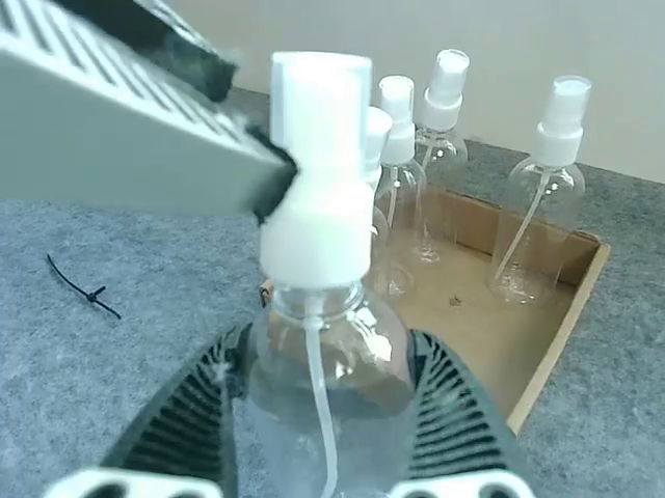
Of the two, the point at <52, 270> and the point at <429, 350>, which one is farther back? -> point at <52, 270>
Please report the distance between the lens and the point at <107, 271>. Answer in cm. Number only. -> 35.2
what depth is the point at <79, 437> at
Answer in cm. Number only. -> 24.8
